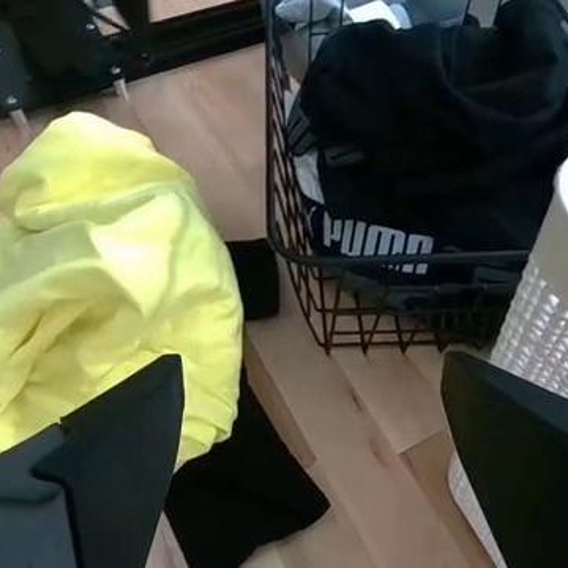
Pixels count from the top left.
**Question:** Which side of the fingers is the basket near (363, 313) on, and how far over (metres)? Reply in plain English.
**Answer:** I'd say 0.050 m to the right.

**Question:** In the gripper's own frame, what is the left/right and up/down move toward the black cloth near (458, 109) (metres)? Reply in plain English.
**Answer:** You'd go 0.087 m to the right and 0.047 m up.

**Question:** Tool tip moves 0.3 m along its heading. Still short of the basket near (363, 313) afterwards? Yes or no?
**Answer:** no

**Question:** Left or right: where is the neon yellow cloth near (108, 292) relative to the jaws? Reply in plain English.
**Answer:** From what I can see, left.

**Question:** How far does the black cloth near (458, 109) lie from the point of view of this shot (metres)? Reply in plain English.
**Answer:** Around 0.269 m.

**Question:** Quick check: fingertips to the neon yellow cloth near (108, 292), along the approach axis, how far (metres)? Reply in plain English.
**Answer:** 0.155 m forward.

